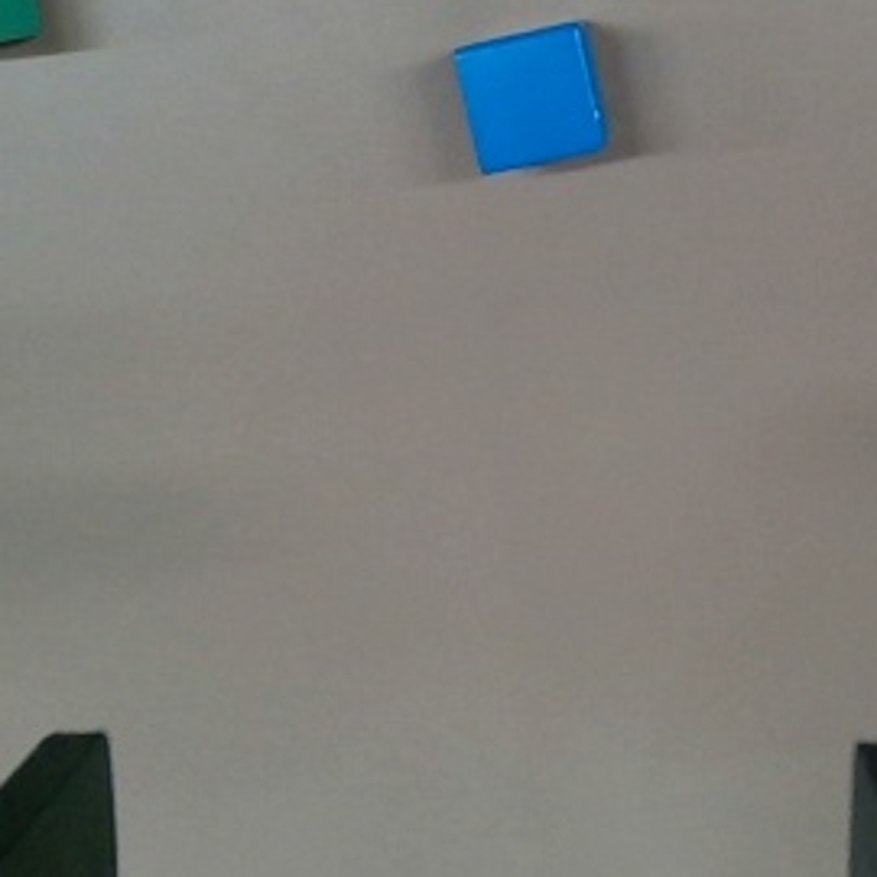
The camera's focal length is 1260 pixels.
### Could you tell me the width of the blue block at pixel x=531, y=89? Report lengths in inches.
approx. 2.0 in

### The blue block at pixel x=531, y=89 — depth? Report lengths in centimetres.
approx. 48.1 cm

